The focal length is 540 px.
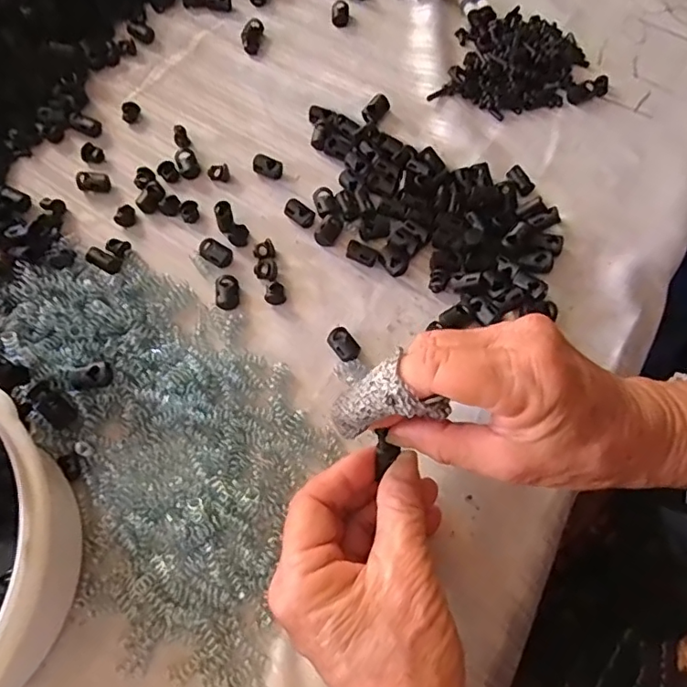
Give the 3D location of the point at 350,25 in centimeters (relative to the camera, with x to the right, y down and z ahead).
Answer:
(0.5, -25.4, 42.8)

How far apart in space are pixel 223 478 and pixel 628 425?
0.626ft

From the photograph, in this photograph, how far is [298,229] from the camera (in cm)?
35.3

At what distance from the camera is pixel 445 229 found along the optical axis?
0.346m

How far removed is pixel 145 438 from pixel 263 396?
6.7 cm

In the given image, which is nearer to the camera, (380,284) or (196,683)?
(196,683)

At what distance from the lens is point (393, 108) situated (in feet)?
1.277

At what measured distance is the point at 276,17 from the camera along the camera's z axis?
0.431 metres

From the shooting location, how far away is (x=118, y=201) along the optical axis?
0.360 meters

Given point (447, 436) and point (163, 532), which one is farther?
point (163, 532)

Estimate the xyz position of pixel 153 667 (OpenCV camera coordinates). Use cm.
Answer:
(-8.8, 15.0, 24.8)

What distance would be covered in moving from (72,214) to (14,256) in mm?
64

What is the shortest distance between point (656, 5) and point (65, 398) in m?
0.513

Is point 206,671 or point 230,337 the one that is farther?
point 230,337

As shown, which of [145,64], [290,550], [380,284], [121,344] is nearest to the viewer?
[290,550]

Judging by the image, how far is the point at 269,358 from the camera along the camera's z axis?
317 mm

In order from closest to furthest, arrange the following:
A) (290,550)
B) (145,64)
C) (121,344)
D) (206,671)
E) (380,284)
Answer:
(290,550) < (206,671) < (121,344) < (380,284) < (145,64)

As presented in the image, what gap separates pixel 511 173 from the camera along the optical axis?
1.170ft

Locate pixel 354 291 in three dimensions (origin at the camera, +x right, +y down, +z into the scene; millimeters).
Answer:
(7, -33, 339)

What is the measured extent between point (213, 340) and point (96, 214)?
0.414ft

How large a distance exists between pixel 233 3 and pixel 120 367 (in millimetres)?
326

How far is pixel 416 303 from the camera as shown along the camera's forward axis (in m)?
0.336

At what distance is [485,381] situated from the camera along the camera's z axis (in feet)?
0.662
